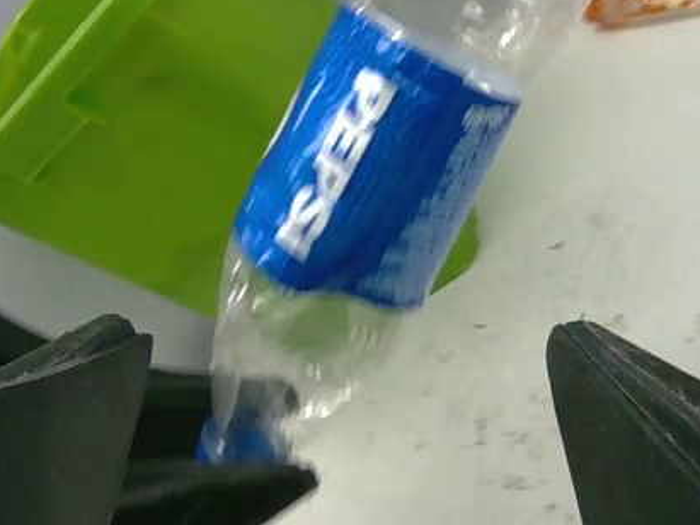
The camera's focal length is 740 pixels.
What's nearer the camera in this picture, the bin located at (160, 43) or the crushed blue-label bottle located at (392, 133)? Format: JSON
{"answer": "crushed blue-label bottle"}
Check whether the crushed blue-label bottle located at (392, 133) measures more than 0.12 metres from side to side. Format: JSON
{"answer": false}
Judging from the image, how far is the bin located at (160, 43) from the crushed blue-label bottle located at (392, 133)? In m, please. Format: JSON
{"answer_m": 0.314}
